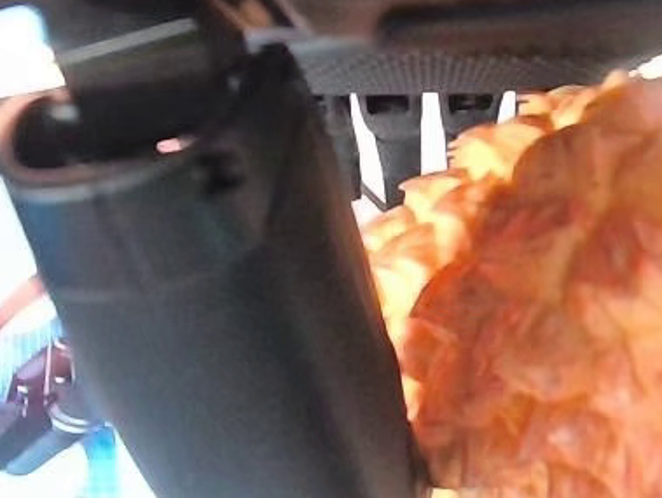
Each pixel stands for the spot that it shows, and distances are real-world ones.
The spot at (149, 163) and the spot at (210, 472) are 3.5 cm apart.
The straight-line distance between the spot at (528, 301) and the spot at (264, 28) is 5.4 cm.
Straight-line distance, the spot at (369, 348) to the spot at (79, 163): 3.8 cm.
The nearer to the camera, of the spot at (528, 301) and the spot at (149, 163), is the spot at (149, 163).
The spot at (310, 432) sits 6.2 cm from the camera.
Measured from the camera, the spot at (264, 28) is 5.6 cm away.
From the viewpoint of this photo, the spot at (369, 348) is 6.7 cm away.
